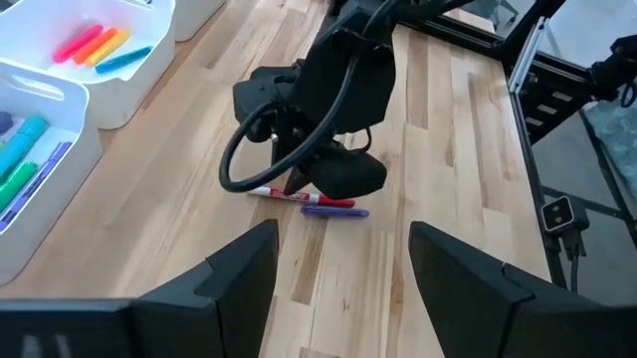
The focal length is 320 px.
Q1. Would moving the gripper 14 cm in its pointing direction leave it still before the green marker at 23,173? (yes/no)
A1. Yes.

Q2. whats the distance gripper tips -> the pink-capped marker at 311,198
I need it in cm. Digits only.
A2. 29.2

Q3. I need to center on the green marker at 23,173. Shift left or right?
A3. left

